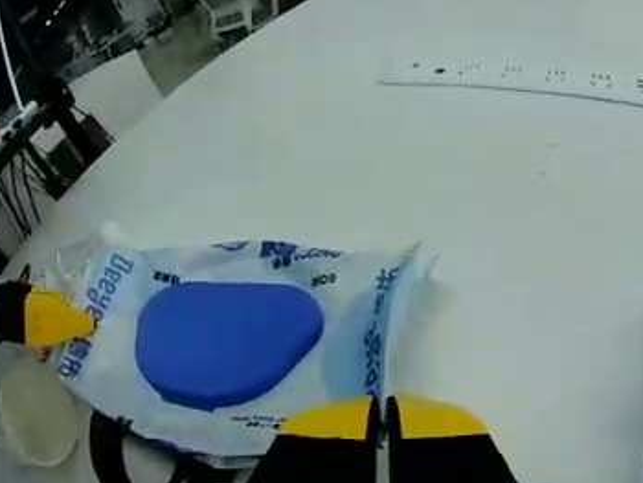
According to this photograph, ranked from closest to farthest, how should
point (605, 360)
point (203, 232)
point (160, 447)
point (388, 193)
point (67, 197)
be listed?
point (605, 360), point (160, 447), point (388, 193), point (203, 232), point (67, 197)

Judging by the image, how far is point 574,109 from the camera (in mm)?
240

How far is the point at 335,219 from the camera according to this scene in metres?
0.254

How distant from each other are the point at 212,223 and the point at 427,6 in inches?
19.00

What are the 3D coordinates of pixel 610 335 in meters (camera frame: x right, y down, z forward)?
(0.128, 0.045, 0.135)

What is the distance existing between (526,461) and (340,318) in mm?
104

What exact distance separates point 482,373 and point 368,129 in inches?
8.83

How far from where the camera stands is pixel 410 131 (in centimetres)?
29.1

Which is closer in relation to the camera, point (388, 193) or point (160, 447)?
point (160, 447)

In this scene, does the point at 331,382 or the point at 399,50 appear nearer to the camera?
the point at 331,382

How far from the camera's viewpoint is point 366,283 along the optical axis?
18.4 cm

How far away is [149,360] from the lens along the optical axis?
0.190 meters

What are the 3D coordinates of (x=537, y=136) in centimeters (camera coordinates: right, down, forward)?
(15.1, -7.4, 23.5)

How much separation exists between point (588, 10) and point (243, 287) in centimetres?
53.6

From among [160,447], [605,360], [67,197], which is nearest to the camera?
[605,360]

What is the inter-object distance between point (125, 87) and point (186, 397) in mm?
2069

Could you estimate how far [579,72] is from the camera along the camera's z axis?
0.268 meters

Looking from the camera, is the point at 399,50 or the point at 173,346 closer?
the point at 173,346

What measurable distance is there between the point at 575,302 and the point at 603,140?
0.444 ft

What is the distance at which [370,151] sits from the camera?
0.955 feet

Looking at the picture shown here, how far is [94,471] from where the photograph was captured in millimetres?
168

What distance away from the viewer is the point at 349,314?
0.175 meters

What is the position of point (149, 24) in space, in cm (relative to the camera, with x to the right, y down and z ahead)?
(-270.5, -316.0, 475.0)
